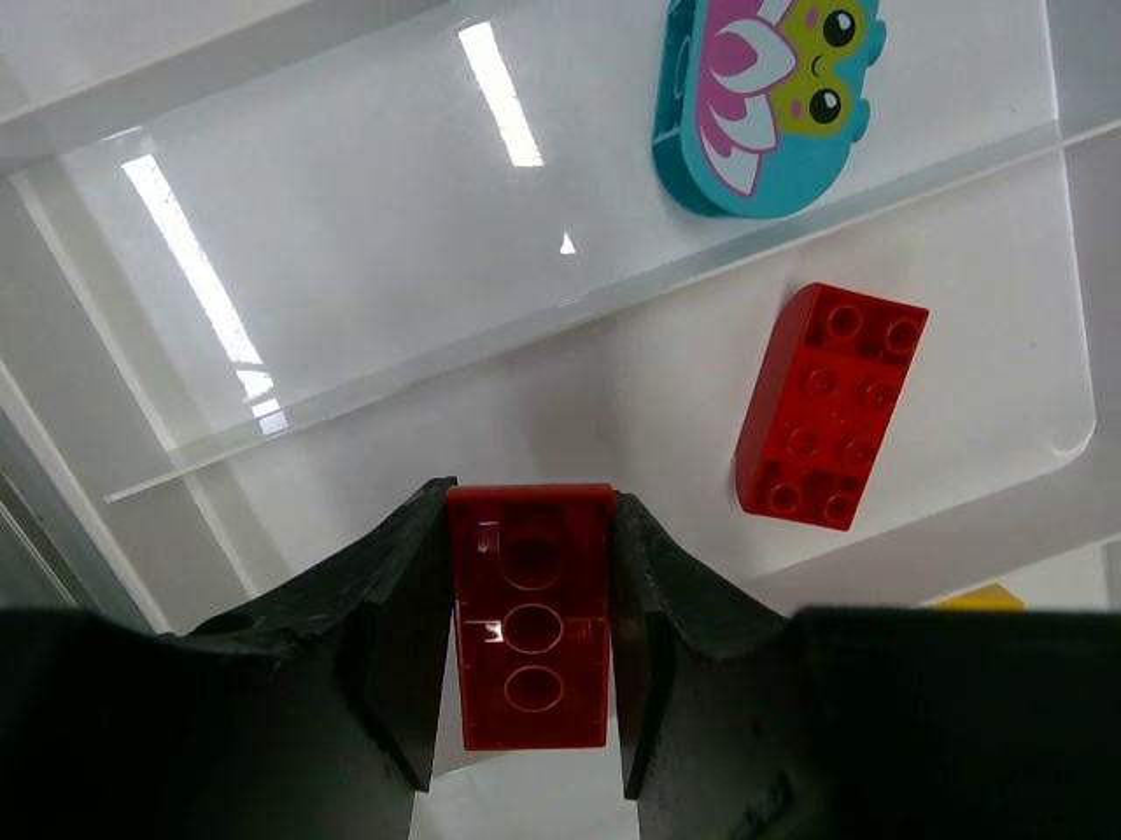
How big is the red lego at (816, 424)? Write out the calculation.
Real size ≈ 6.1 cm
Edges: (785, 519), (860, 295)
Size in pixels = √((860 − 785)² + (519 − 295)²) = 236 px
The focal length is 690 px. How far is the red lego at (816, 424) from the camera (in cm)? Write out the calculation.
Distance from the camera = focal length × real size ÷ size in pixels = 690 × 6.1 ÷ 236 = 17.8 cm
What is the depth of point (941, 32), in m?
0.17
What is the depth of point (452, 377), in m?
0.19
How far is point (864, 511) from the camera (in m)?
0.21
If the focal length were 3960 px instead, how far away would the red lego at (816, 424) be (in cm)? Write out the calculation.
Distance from the camera = focal length × real size ÷ size in pixels = 3960 × 6.1 ÷ 236 = 102.4 cm
